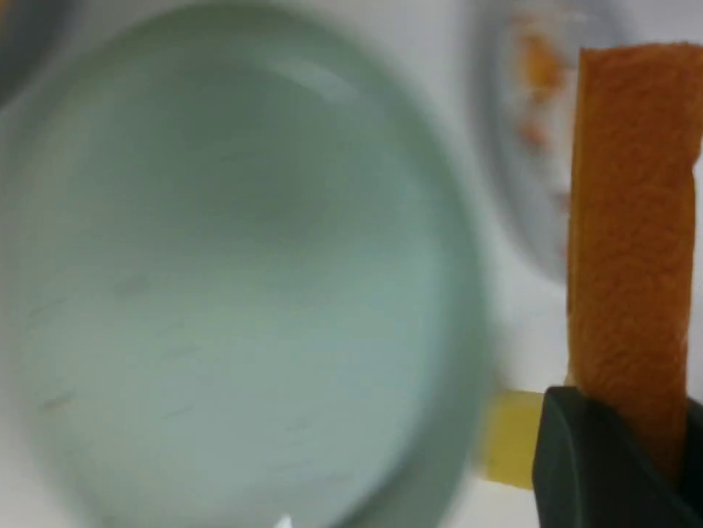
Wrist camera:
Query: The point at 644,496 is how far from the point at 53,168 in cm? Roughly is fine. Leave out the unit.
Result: 14
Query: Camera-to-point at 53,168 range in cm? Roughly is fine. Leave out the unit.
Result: 16
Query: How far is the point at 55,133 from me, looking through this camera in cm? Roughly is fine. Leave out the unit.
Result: 16
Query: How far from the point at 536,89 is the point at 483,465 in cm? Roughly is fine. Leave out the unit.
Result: 18
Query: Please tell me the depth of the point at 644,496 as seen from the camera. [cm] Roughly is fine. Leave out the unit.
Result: 9
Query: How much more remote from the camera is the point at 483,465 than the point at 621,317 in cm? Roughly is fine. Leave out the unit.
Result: 20
